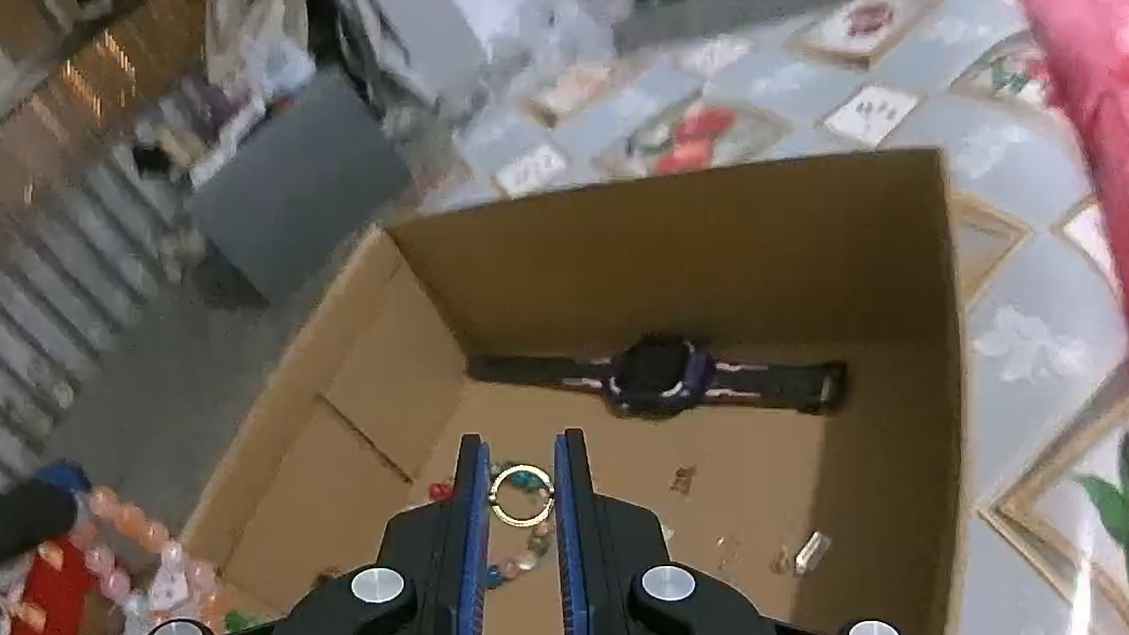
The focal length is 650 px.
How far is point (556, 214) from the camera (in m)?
0.28
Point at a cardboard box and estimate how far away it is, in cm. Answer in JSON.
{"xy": [815, 256], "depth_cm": 24.2}
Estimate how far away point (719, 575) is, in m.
0.23
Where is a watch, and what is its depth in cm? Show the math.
Location: (660, 378)
Opposite edges: (657, 335), (657, 417)
Span in the image = 417 - 335 = 82 px
Real span: about 4.0 cm
Distance = focal length * real span / span in the image = 650 * 4.0 / 82 = 31.7 cm
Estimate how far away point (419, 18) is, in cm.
184.5
